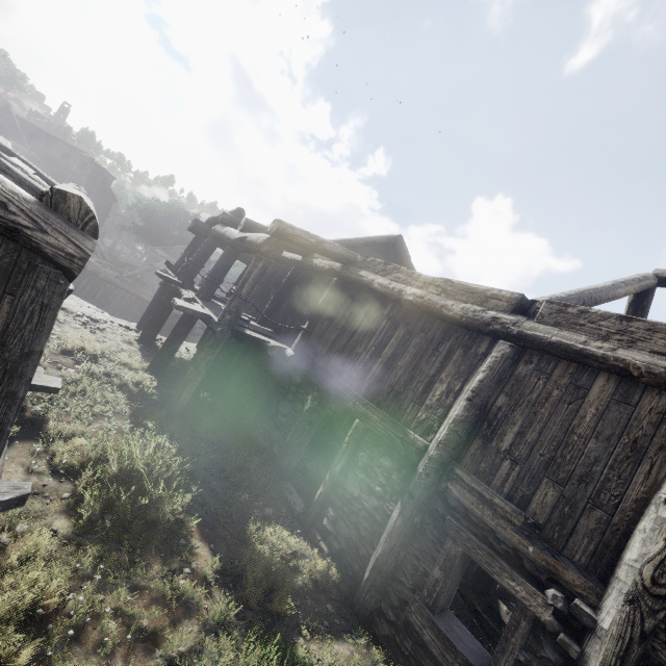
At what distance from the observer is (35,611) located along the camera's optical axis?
3002 millimetres

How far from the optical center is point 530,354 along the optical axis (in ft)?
16.4

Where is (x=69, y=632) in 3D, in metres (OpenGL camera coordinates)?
(-2.32, -2.64, -2.93)

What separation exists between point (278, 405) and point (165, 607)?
4983 mm

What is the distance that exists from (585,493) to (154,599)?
5080mm

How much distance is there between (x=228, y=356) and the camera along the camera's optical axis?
11.3 m

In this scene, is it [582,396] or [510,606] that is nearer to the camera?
[582,396]

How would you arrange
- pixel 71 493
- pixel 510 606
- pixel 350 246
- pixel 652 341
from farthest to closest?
pixel 350 246, pixel 510 606, pixel 71 493, pixel 652 341

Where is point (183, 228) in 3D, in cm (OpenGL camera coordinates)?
(-2497, 1749, -5569)

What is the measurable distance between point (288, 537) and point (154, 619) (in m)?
2.44

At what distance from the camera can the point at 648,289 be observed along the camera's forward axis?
833cm

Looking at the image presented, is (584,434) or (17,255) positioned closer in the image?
(17,255)

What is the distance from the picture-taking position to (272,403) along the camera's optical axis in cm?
872

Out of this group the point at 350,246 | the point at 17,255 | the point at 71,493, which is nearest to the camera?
the point at 17,255

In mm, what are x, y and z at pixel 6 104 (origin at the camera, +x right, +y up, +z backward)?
(-34656, 24265, -35375)

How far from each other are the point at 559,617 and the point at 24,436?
7342 mm

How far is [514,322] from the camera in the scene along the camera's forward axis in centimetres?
527

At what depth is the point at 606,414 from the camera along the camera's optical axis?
4090 mm

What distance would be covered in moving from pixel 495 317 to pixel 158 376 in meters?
8.35

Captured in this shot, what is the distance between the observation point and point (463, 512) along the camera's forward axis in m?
4.67

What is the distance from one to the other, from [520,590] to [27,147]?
52452 mm

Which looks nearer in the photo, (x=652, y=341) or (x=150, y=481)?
(x=652, y=341)

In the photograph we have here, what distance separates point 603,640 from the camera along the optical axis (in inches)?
130
